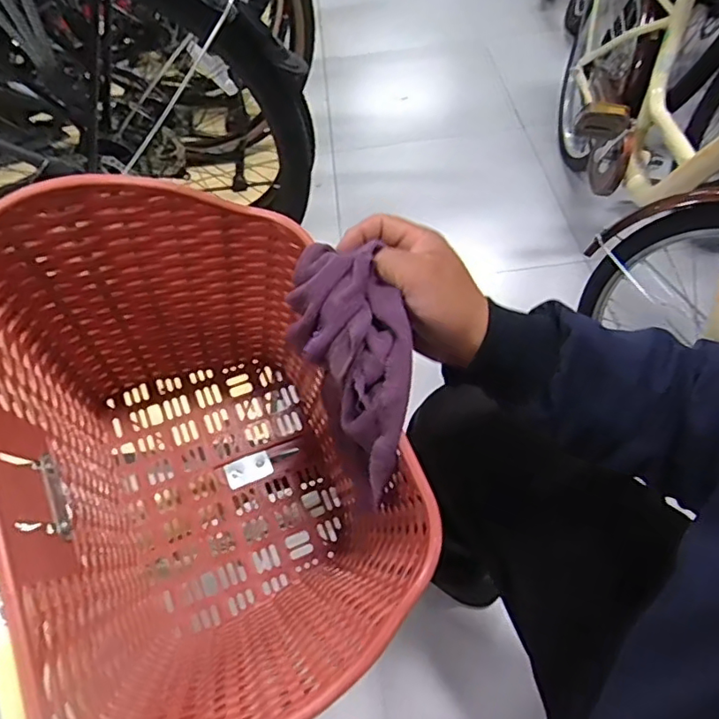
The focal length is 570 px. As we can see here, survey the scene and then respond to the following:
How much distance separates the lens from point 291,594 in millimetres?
513

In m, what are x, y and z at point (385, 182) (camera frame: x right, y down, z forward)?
(0.076, -0.516, 1.654)

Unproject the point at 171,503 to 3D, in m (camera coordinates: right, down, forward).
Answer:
(-0.184, 0.141, 0.557)

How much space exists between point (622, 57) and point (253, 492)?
1.314 meters

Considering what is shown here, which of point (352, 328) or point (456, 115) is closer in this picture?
point (352, 328)

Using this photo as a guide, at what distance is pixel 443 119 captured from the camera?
175.0 centimetres

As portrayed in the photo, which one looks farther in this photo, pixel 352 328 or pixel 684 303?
pixel 684 303

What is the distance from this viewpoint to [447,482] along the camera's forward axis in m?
0.604

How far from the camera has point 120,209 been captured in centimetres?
40.6

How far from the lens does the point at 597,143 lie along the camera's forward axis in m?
1.177

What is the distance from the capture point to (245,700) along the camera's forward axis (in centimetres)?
33.6

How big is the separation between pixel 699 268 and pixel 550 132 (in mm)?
834

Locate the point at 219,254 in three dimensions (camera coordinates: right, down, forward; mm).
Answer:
(-116, -86, 469)

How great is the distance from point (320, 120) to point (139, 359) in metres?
1.490

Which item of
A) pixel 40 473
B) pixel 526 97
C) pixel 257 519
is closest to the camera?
pixel 40 473

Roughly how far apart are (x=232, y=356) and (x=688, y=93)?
59.62 inches

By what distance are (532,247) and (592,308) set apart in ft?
1.404

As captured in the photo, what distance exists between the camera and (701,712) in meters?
0.253

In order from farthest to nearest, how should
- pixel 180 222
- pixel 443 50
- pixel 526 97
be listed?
1. pixel 443 50
2. pixel 526 97
3. pixel 180 222

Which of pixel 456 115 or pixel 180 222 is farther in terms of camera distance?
pixel 456 115

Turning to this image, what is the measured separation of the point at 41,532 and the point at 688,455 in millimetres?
444

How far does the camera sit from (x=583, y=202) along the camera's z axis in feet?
4.713

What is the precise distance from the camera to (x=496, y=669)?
35.19 inches
